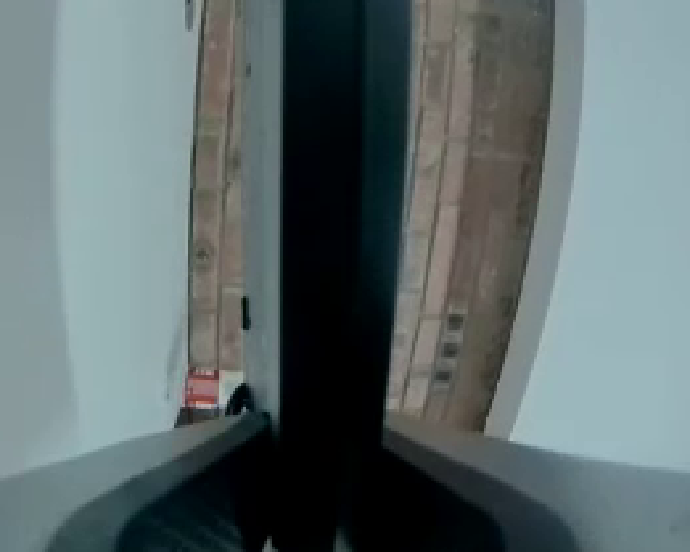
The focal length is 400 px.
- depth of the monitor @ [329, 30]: 5.6 centimetres
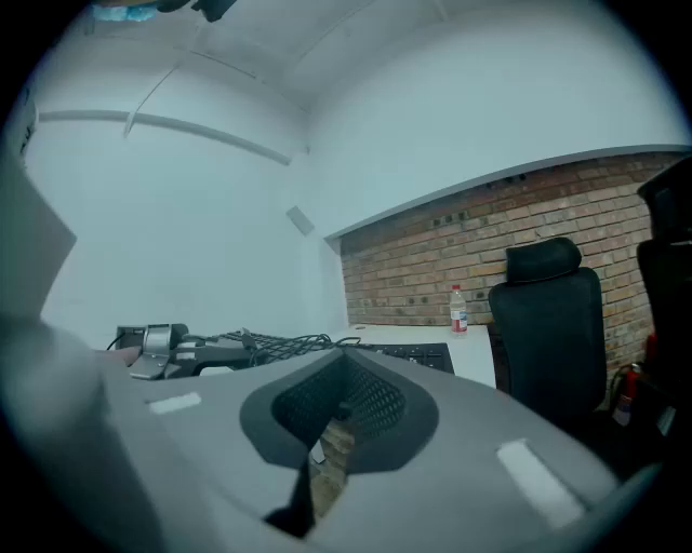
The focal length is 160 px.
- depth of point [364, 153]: 98.6 centimetres
